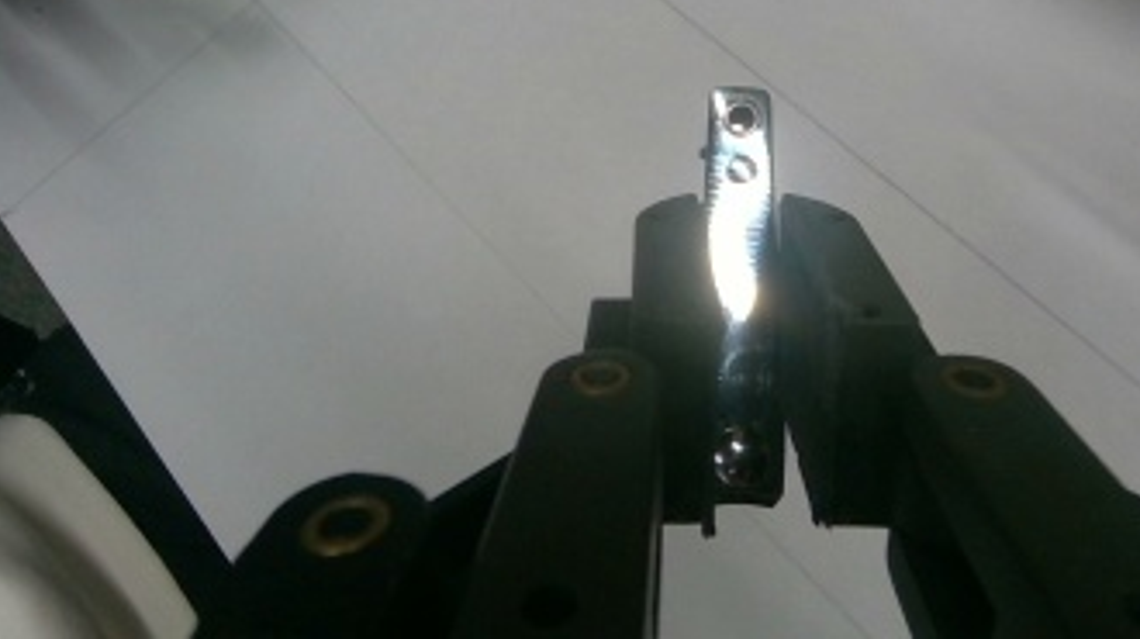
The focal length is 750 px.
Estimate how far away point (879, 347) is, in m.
0.07
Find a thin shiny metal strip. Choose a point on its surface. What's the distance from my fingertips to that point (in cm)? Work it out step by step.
Where the fingertips would meet: pixel (731, 267), depth ≈ 11.2 cm
Thin shiny metal strip: pixel (737, 157), depth ≈ 9.1 cm
Forward = object depth - fingertip depth = 9.1 - 11.2 = -2.1 cm
Right of the fingertips ≈ -0.1 cm
Down from the fingertips ≈ -1.5 cm
Total distance = √(forward² + right² + down²) = √((-2.1)² + (-0.1)² + (-1.5)²) = 2.6 cm
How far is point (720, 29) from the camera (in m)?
0.23
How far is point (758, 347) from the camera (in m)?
0.09
